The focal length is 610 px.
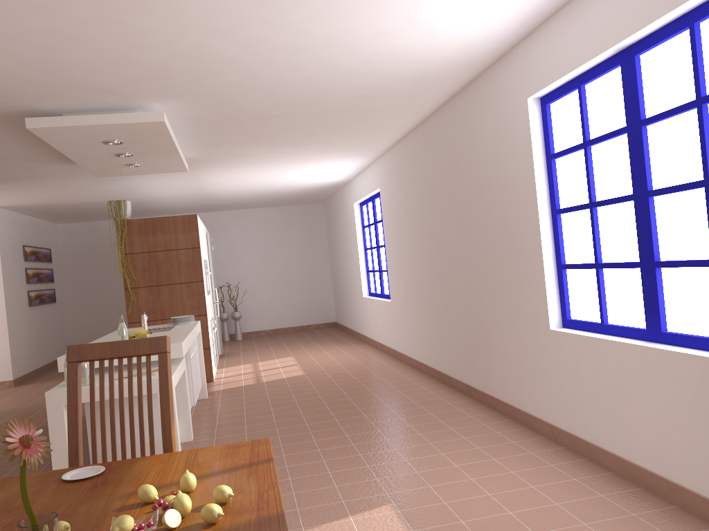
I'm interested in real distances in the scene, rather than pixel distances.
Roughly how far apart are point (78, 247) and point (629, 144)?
10631 mm

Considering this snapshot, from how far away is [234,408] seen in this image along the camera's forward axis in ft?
18.7

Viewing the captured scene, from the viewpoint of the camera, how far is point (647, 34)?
2.79m

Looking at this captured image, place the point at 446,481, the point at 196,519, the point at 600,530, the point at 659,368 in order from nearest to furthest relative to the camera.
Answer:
the point at 196,519, the point at 600,530, the point at 659,368, the point at 446,481

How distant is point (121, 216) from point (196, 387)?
8.34 ft

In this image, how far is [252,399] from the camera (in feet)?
19.8

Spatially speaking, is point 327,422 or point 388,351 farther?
point 388,351

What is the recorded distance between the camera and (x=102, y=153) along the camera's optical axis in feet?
16.9

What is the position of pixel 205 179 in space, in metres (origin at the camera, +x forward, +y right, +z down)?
(7.89, -1.91, -1.11)

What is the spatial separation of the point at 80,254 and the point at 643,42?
10.8 metres

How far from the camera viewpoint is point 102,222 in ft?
37.8

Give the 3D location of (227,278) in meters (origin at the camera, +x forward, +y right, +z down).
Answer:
(11.94, -2.47, 0.25)

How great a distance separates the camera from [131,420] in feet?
6.53

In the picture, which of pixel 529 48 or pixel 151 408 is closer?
pixel 151 408

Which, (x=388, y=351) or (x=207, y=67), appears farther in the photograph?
(x=388, y=351)

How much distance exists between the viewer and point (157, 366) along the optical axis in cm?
434

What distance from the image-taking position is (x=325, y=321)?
12.3m

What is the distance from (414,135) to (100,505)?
5.15 metres

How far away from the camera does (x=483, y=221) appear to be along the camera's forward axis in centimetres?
462

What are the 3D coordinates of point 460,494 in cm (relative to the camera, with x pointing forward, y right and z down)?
(315, 54, 118)

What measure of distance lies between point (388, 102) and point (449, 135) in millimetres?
602

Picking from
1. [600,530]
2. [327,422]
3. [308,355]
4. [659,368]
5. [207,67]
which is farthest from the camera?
[308,355]

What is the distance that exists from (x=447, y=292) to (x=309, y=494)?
2.67m
